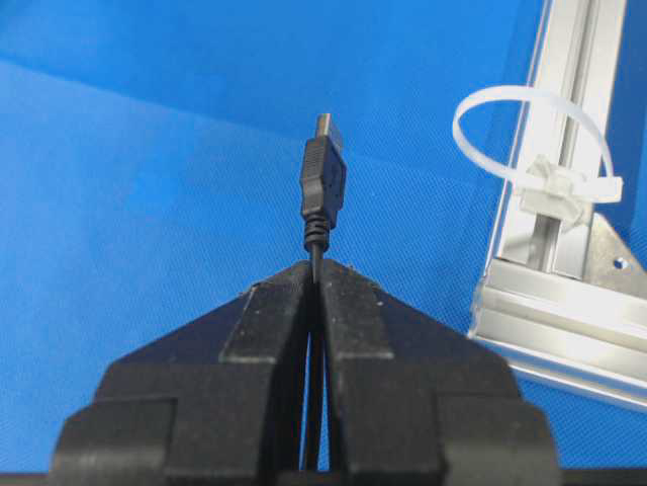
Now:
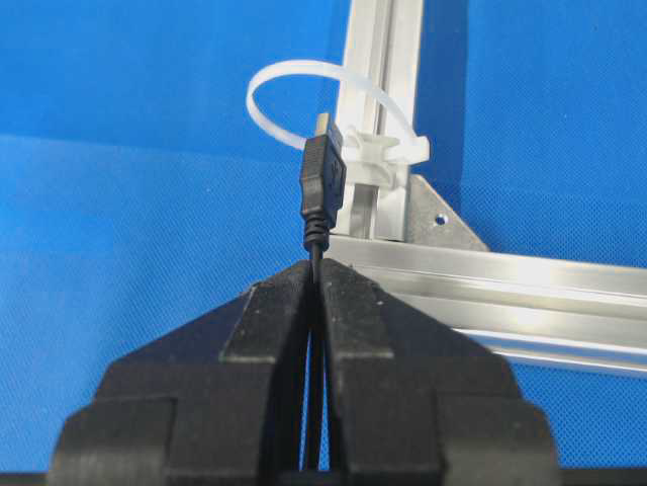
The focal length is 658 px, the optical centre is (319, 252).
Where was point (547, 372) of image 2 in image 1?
out of view
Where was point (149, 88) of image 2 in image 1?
[322, 83]
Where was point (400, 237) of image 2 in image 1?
[578, 275]
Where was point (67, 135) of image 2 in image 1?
[239, 118]
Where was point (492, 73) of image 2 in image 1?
out of view
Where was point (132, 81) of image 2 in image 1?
[307, 73]
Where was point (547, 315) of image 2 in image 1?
out of view
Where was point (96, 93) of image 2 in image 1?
[270, 81]
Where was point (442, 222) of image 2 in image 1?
[620, 266]
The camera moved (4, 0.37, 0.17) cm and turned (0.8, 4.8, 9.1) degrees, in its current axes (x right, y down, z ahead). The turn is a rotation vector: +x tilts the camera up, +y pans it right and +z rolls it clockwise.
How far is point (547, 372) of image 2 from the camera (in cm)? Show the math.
In image 1: out of view, so can't triangulate
Depth by eye ≈ 22.6 cm
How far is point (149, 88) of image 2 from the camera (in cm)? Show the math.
In image 1: (322, 83)
Lens distortion: small
Corrected for the turn = (322, 83) rotated by (-0.8, -4.8, -9.1) degrees = (241, 98)
Shift in x = 241 − 149 = 92 px
Pixels from centre = 241 − 319 = -78 px
Depth = (focal length × move right − pixels from centre × move ahead) ÷ shift = (658 × 4 − (-78) × 0.17) ÷ 92 = (2632 − (-13.26)) ÷ 92 = 2645.26 ÷ 92 = 28.8 cm
